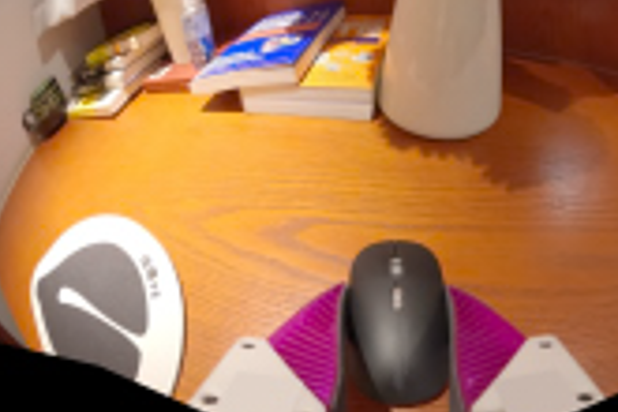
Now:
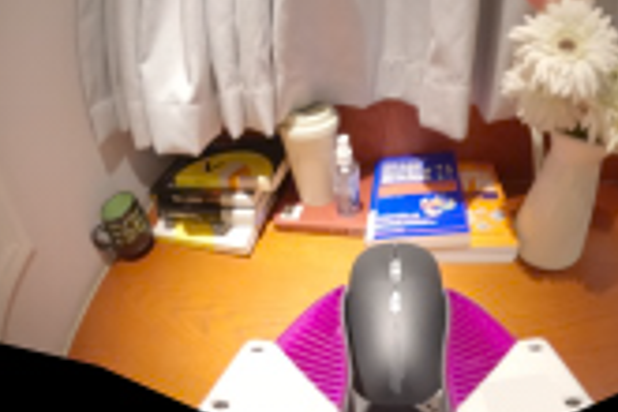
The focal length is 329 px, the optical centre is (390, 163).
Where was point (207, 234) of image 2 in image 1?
[94, 101]
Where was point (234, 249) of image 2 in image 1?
[104, 110]
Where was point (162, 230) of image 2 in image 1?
[72, 107]
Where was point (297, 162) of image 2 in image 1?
[161, 17]
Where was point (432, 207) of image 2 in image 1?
[273, 44]
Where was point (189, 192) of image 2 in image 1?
[90, 67]
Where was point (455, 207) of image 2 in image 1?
[297, 42]
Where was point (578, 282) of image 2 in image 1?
[477, 164]
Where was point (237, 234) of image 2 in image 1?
[110, 96]
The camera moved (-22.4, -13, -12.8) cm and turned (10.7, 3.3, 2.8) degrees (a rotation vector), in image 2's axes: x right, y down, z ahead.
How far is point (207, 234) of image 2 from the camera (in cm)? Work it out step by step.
Same point in image 1: (94, 101)
Lens distortion: too large to triangulate
Depth by eye ≈ 47.7 cm
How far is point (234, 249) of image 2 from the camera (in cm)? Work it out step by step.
Same point in image 1: (104, 110)
Lens distortion: too large to triangulate
Depth by eye ≈ 46.5 cm
